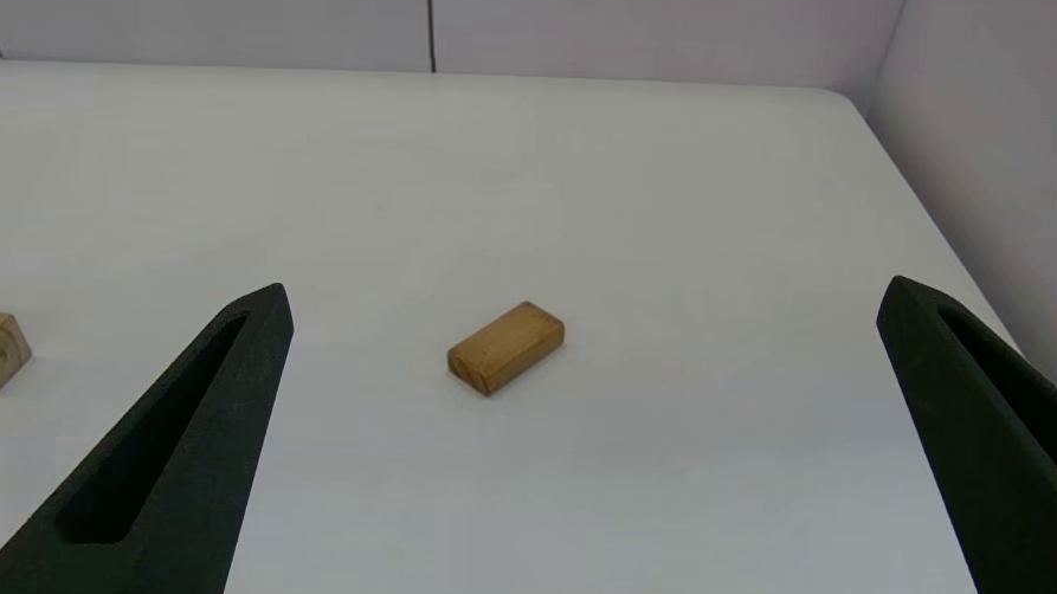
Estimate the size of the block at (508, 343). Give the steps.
Physical size ≈ 5.9 cm
Edges: (461, 378), (551, 314)
Size in pixels = √((551 - 461)² + (378 - 314)²) = 110 px
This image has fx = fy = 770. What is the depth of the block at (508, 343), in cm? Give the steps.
Distance = focal length · physical size / size in pixels = 770 · 5.9 / 110 = 41.3 cm
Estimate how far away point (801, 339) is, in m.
0.42
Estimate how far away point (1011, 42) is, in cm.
49.0
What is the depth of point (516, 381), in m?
0.39
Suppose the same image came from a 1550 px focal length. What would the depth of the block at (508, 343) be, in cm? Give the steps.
Distance = focal length · physical size / size in pixels = 1550 · 5.9 / 110 = 83.1 cm
